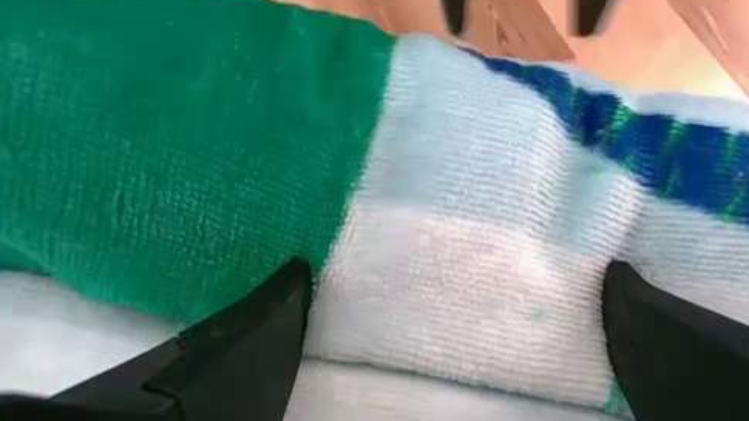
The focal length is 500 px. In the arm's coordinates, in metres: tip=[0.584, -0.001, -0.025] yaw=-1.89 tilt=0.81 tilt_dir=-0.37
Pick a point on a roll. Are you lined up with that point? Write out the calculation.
Roll: pixel (453, 272)
Going straight down, the gripper lands at: (458, 301)
Error right in the image ≈ -0.002 m
Error up in the image ≈ 0.005 m
Image right, in the arm's axes = (cos(yaw), sin(yaw)) = (cos(-1.89), sin(-1.89)) = (-0.314, -0.949)
Image up, in the arm's axes = (-sin(yaw), cos(yaw)) = (0.949, -0.314)
Move = error right · image right + error up · image up = -0.002 · (-0.314, -0.949) + 0.005 · (0.949, -0.314) = (0.005, 0.000) m
Goal = tip + move = (0.584, -0.001) + (0.005, 0.000) = (0.589, -0.001) m
Length of the move = √(0.005² + 0.000²) = 0.005 m
Lined up (within 0.02 m)? 0.005 < 0.02, so yes
